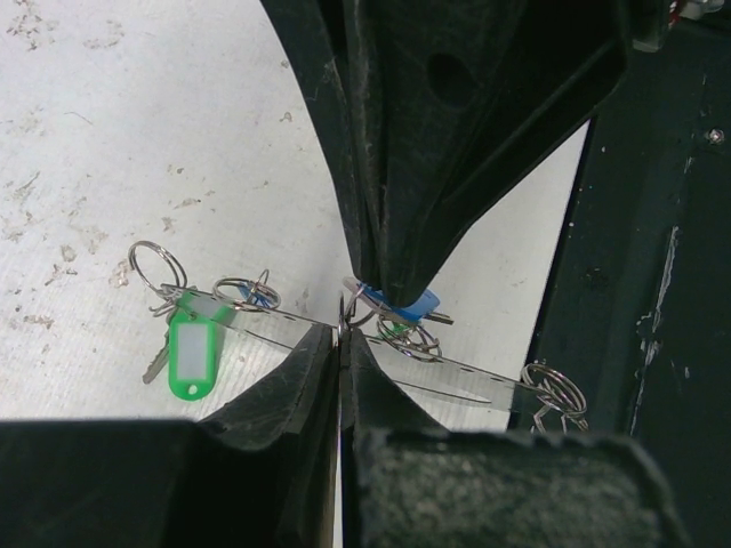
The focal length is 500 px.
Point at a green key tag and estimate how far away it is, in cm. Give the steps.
Location: (195, 330)
Edges: (181, 397), (206, 301)
Span in pixels = √((206 − 181)² + (397 − 301)²) = 99 px
Actual span ≈ 5.1 cm
Depth = focal length × actual span / span in pixels = 500 × 5.1 / 99 = 25.8 cm
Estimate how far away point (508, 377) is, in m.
0.273
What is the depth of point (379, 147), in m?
0.096
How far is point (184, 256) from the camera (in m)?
0.275
